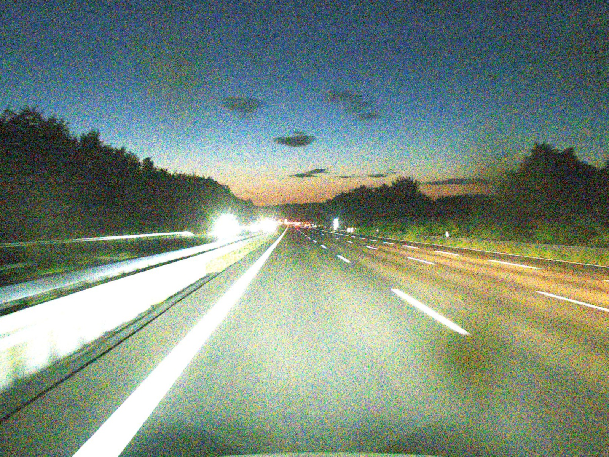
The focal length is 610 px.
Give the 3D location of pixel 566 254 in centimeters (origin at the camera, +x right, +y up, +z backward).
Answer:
(1429, -134, -3351)

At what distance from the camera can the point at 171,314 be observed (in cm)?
1072

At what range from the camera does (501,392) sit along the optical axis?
5.87 m

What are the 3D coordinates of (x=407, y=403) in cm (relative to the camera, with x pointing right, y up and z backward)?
(92, -148, -546)

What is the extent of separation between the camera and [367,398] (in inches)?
219

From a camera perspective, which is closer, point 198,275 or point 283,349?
point 283,349

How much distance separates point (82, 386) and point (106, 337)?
121 inches

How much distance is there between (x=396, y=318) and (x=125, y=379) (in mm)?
5509

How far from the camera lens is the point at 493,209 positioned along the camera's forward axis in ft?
192

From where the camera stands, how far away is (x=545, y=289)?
639 inches

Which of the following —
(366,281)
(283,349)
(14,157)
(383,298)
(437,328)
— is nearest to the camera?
(283,349)

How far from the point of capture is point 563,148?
180 feet

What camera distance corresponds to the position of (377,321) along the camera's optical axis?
1009 centimetres

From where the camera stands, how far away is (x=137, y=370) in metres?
6.51

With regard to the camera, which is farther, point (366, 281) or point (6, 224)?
point (6, 224)

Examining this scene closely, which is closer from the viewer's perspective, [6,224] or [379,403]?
[379,403]

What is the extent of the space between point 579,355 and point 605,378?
1.27m

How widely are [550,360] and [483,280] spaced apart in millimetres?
11283

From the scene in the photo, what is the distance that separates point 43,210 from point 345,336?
63.4m

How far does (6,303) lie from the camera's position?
6.09 metres

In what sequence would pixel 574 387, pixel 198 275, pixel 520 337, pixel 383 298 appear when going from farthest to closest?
1. pixel 198 275
2. pixel 383 298
3. pixel 520 337
4. pixel 574 387

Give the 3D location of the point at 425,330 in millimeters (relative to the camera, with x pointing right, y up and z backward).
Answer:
(1846, -1482, -9378)

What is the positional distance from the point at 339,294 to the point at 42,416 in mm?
9888
